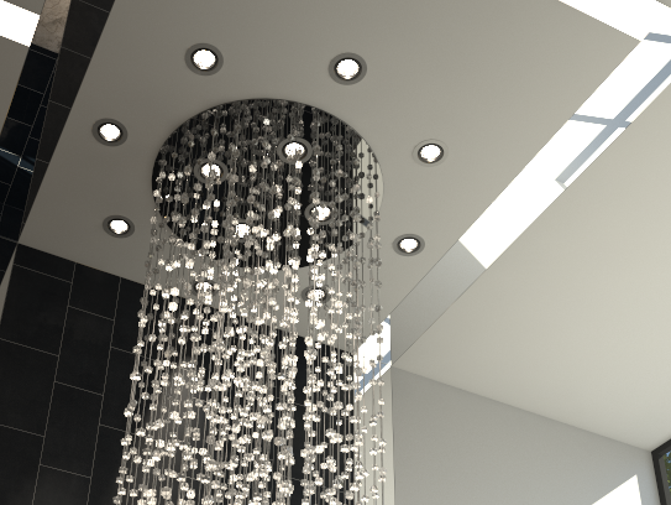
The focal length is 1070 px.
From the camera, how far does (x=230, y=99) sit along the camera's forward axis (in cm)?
571

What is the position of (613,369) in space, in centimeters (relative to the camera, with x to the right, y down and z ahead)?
(190, 81, 742)

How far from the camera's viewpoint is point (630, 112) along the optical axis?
579cm

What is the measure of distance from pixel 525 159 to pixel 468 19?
959 mm

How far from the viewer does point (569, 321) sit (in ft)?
23.1

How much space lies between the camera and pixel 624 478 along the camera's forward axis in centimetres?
787

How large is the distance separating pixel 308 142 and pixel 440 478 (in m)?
2.47

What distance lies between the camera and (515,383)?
754 cm

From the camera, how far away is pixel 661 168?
6.08 meters

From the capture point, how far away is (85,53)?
5488 mm

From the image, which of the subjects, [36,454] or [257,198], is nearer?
[36,454]

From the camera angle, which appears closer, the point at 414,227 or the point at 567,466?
the point at 414,227

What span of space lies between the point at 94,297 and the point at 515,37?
2851 mm

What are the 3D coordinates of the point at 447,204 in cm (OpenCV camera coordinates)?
(63, -25, 627)

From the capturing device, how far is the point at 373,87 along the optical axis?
18.6ft

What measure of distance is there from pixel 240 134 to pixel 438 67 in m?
1.09

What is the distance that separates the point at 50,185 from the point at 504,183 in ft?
8.39

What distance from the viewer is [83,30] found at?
5.39 m

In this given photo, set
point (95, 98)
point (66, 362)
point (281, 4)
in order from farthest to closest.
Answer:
point (66, 362) → point (95, 98) → point (281, 4)

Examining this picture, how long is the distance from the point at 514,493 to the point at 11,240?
371 centimetres

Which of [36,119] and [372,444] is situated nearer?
[36,119]

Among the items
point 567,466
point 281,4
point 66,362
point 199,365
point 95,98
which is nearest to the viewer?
point 281,4

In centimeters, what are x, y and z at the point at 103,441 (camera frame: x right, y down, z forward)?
(-132, 106, 590)
